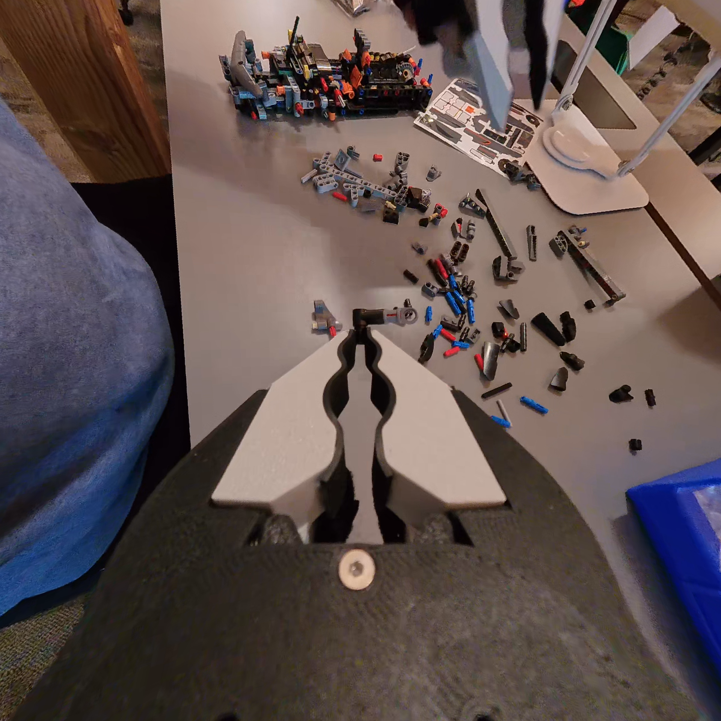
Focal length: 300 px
What's the distance from my viewpoint to the spot at (563, 431)?
1: 263 mm 2: 547 mm
1: 263 mm
How far does the spot at (669, 315) lie from the point of view of this shot?
1: 232 mm 2: 506 mm 3: 158 mm 4: 343 mm
4: 343 mm
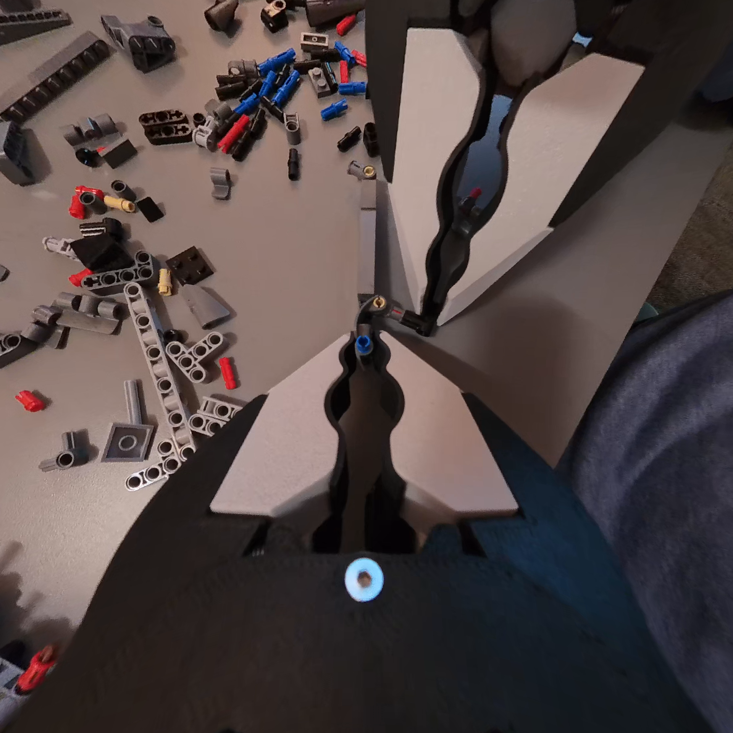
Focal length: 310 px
What's the distance from my viewpoint to the spot at (691, 423)?
1: 81 mm 2: 161 mm 3: 21 mm 4: 41 mm
2: 161 mm
How far does the spot at (502, 230) lie from the point of view of this shot?
1: 217 mm 2: 111 mm
2: 111 mm
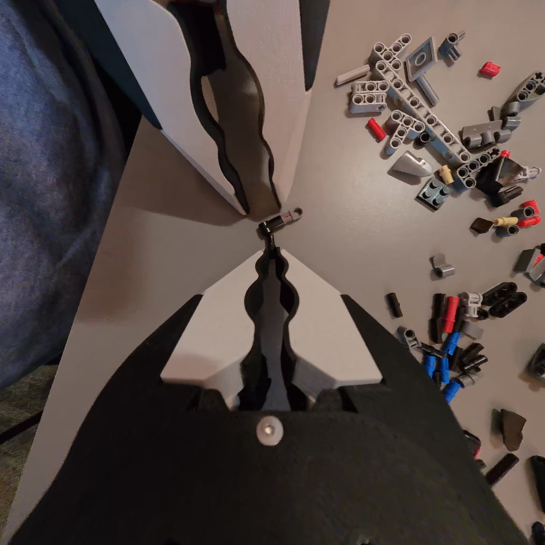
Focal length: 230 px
What's the distance from my viewpoint to the spot at (306, 153)?
1: 158 mm 2: 76 mm
1: 158 mm
How far does the spot at (338, 347) lie from the point of view of this shot?
1: 73 mm 2: 148 mm
1: 73 mm
